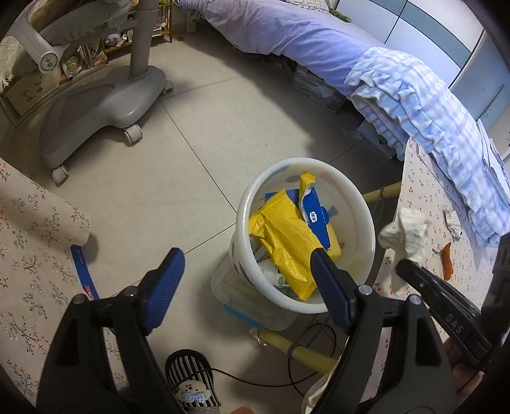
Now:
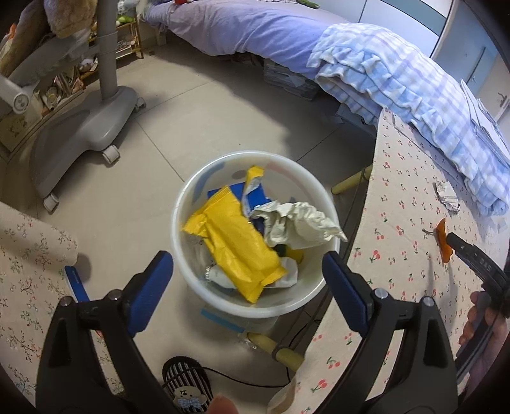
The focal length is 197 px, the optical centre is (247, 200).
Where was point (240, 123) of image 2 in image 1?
[268, 124]
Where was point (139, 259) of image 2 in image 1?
[152, 247]
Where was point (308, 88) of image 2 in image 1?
[335, 100]
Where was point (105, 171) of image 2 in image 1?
[124, 150]
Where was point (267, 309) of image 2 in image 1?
[320, 306]
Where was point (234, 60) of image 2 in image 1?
[264, 59]
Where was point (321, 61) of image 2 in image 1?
[360, 81]
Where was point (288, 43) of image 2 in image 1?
[327, 56]
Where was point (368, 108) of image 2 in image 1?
[393, 133]
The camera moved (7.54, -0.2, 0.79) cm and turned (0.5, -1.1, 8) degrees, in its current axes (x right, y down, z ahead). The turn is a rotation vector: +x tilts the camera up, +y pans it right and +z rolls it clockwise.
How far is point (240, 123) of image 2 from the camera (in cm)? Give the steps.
In image 1: (268, 124)
Lens distortion: small
Corrected for the turn = (268, 124) rotated by (-0.5, 1.1, -8) degrees = (261, 123)
Disparity in x = 261 - 240 = 21 px
Pixels from centre = 261 - 247 = 14 px
Depth = (focal length * move right - pixels from centre * move ahead) / disparity = (197 * 7.54 - 14 * 0.79) / 21 = (1485.38 - 11.06) / 21 = 1474.32 / 21 = 70.2 cm
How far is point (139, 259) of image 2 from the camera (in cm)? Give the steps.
In image 1: (152, 247)
Lens distortion: too large to triangulate
Depth: about 44.8 cm
